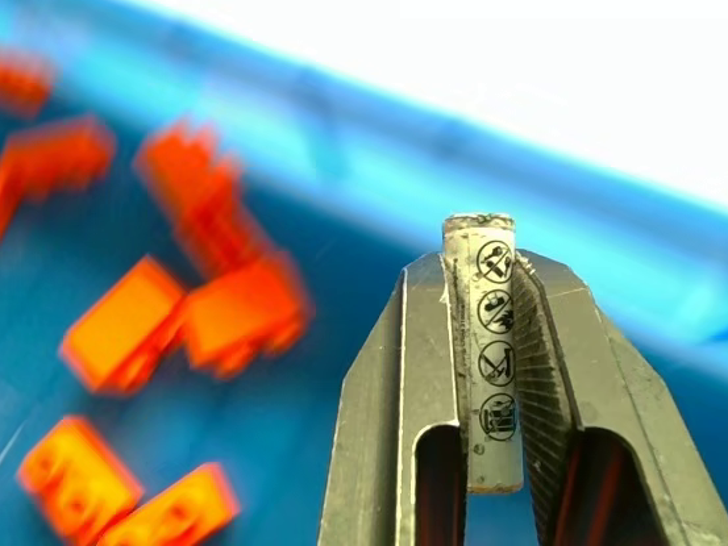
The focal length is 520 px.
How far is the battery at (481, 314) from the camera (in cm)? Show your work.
True span ≈ 4.7 cm
Opposite edges: (478, 213), (487, 492)
Span in the image = √((487 − 478)² + (492 − 213)²) = 279 px
Distance from the camera = focal length × true span / span in the image = 520 × 4.7 / 279 = 8.8 cm
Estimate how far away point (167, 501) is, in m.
0.14
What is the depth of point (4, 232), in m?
0.18
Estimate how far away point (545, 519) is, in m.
0.07
